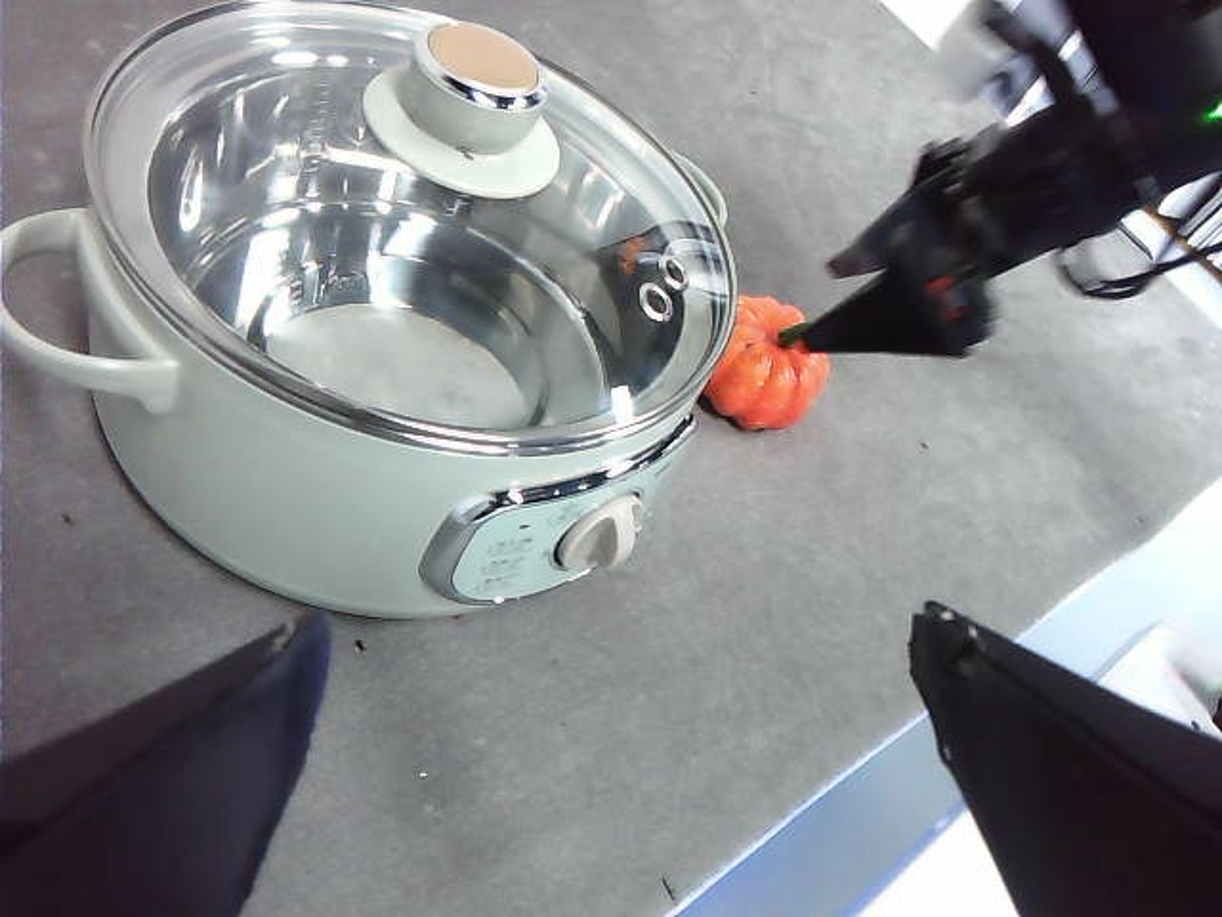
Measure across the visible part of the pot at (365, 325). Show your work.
Physical size ≈ 23.7 cm
Opposite edges: (88, 116), (658, 493)
Size in the image = sqrt((658 - 88)^2 + (493 - 116)^2) = 683 px
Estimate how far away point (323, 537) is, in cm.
30.7
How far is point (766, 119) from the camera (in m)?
0.771
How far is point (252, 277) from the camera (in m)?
0.396
